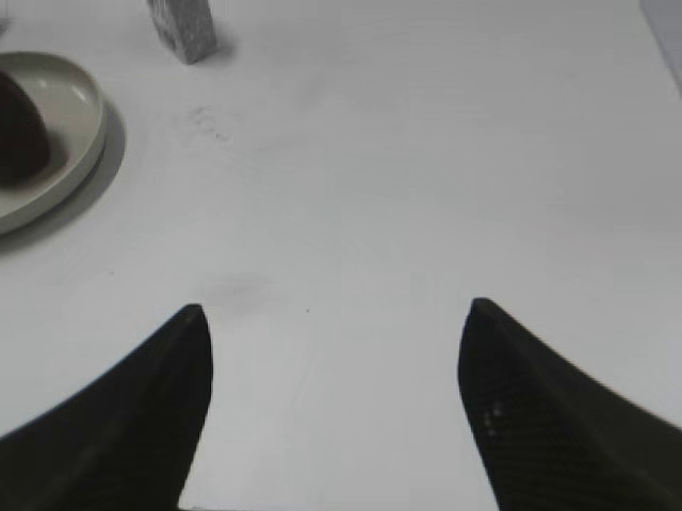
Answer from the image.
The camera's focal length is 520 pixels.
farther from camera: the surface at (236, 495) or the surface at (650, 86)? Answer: The farther one is the surface at (650, 86).
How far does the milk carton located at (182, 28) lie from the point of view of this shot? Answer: Looks like 18.1 inches.
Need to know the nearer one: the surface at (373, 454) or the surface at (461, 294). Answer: The surface at (373, 454) is closer to the camera.
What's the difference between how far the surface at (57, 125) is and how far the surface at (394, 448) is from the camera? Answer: Around 6.3 inches deeper.
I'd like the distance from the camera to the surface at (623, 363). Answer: I'd say 11.5 inches.
